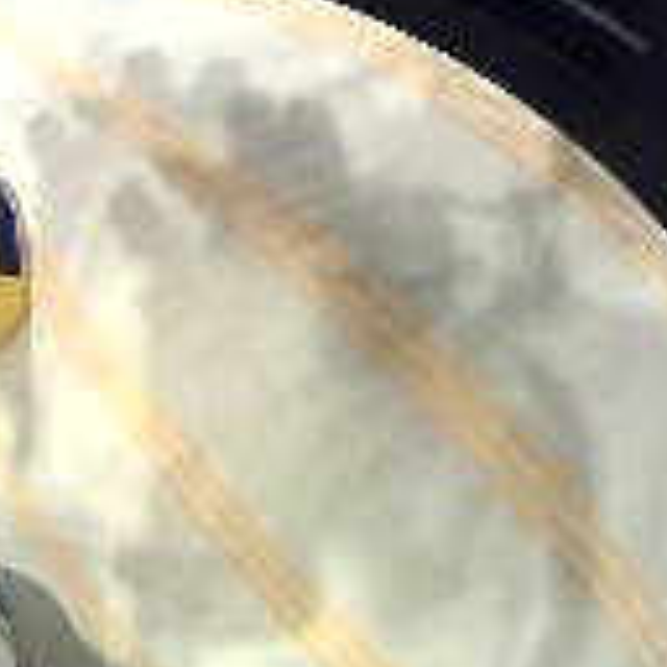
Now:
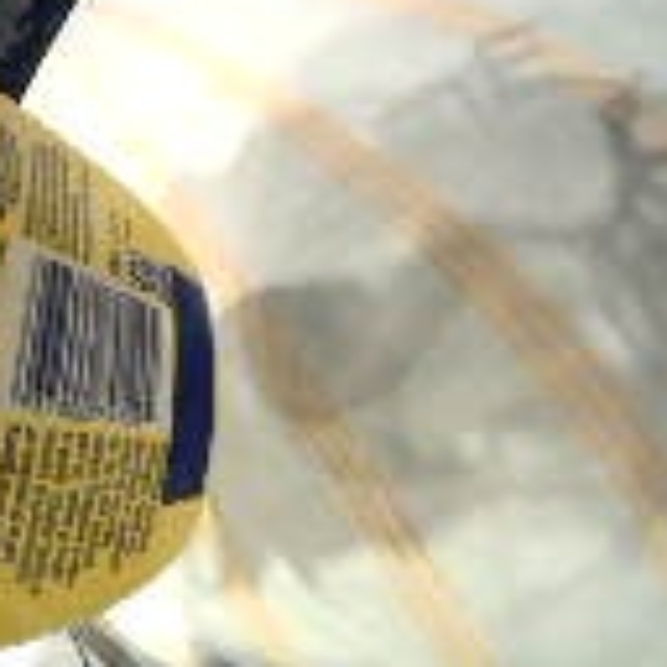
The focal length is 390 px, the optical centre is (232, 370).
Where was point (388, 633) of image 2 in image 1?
out of view
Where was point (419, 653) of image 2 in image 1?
out of view
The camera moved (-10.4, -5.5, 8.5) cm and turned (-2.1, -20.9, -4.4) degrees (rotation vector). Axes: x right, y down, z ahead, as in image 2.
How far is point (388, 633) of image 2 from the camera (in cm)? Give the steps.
Match in image 1: out of view, so can't triangulate
Depth ~ 9.7 cm
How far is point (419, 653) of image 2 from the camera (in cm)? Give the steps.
Match in image 1: out of view, so can't triangulate
Depth ~ 9.0 cm
